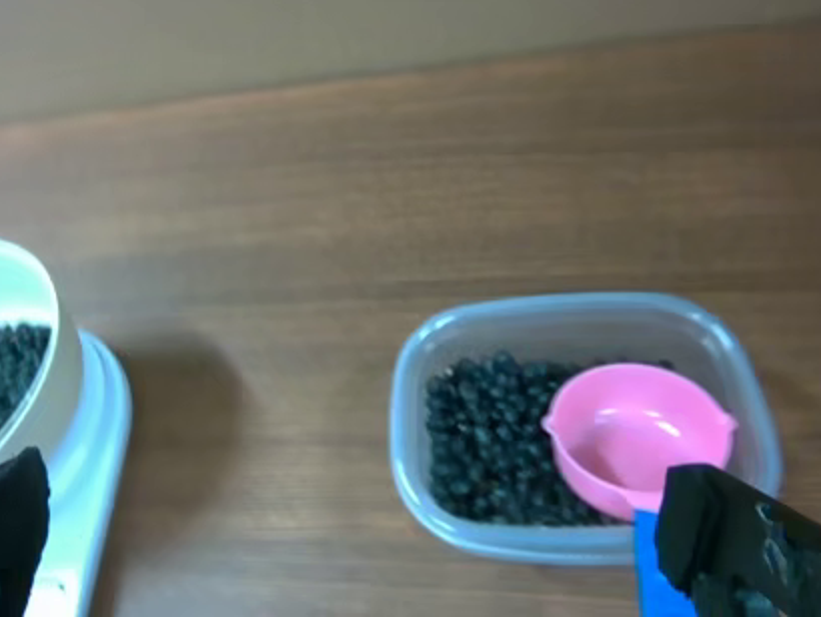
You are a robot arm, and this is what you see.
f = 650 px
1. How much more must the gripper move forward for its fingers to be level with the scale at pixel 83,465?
Depth-wise, along the approach, the scale at pixel 83,465 lies in front of the fingers by 208 mm.
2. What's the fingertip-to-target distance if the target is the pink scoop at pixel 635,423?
The pink scoop at pixel 635,423 sits 262 mm from the gripper's fingertips.
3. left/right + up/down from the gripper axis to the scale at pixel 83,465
The alignment correction needed for the scale at pixel 83,465 in the end effector's frame is 159 mm to the left and 187 mm down.
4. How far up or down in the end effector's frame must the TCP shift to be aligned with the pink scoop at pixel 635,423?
The gripper's vertical error to the pink scoop at pixel 635,423, expressed in its own frame, is 134 mm down.
